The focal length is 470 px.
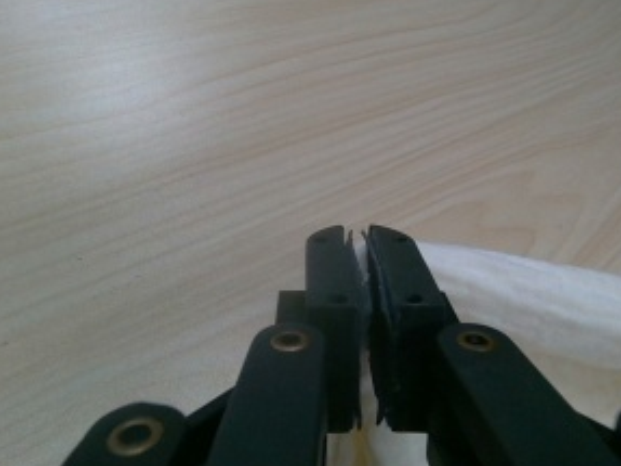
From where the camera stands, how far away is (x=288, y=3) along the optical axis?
0.257m

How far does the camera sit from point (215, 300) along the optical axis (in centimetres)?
14.0

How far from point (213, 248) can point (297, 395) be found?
9.6 centimetres

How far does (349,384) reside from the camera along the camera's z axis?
78 mm

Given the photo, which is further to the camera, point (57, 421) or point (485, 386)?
point (57, 421)

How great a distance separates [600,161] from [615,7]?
21.9cm

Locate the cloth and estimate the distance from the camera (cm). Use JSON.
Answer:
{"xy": [611, 313], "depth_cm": 16.3}

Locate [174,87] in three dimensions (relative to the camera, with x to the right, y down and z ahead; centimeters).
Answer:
(-5.7, -6.0, 19.4)

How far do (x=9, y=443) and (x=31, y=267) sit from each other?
0.048 m

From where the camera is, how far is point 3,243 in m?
0.136

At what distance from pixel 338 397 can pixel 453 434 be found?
19 mm

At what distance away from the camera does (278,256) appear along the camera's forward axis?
0.154 m

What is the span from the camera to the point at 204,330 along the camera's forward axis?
0.134 m

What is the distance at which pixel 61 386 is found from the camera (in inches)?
4.59

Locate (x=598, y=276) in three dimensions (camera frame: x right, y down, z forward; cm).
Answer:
(10.9, 1.6, 17.7)

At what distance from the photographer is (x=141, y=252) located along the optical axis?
0.473ft

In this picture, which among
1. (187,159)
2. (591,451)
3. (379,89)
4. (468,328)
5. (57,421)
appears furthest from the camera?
(379,89)

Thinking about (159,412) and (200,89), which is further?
(200,89)
